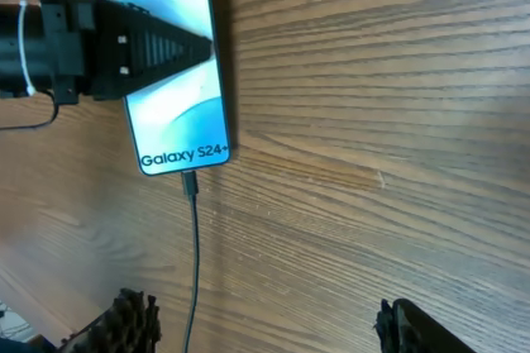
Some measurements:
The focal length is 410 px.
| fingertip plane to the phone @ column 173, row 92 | 23.8 centimetres. |
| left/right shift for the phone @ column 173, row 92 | 8.1 centimetres to the left. |
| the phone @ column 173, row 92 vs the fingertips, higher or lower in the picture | Higher. |
